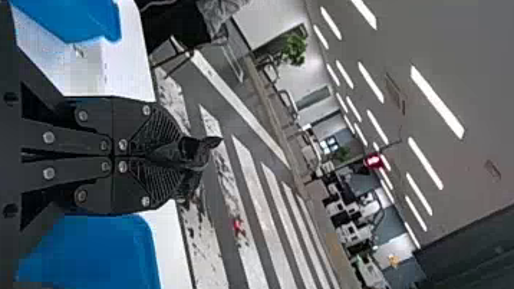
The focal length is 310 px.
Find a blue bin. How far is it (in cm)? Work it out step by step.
Position in the image: (72, 7)
Edges: (25, 12), (118, 12)
Span in pixels = 118 - 25 = 93 px
True span ≈ 13.8 cm
Depth = focal length × true span / span in pixels = 310 × 13.8 / 93 = 46.0 cm
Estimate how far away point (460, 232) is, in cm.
141.1
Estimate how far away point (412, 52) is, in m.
4.49
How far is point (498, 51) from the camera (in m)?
2.79
